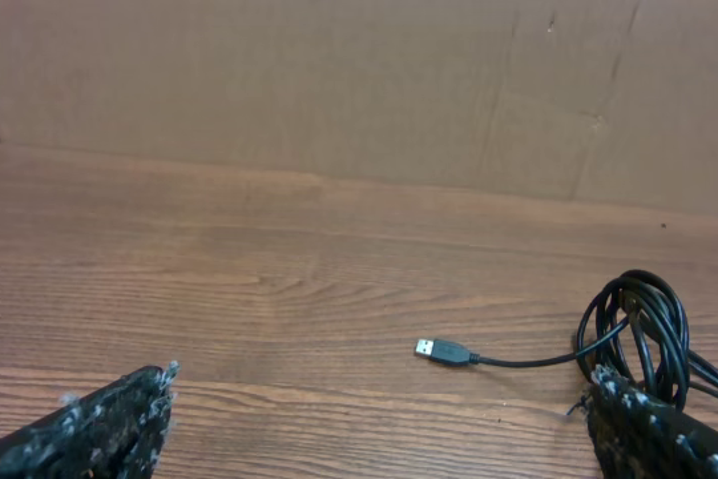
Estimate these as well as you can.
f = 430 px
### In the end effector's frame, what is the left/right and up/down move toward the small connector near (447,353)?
You'd move 0.047 m to the right and 0.149 m down.

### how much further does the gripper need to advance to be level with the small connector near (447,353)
0.187 m more.

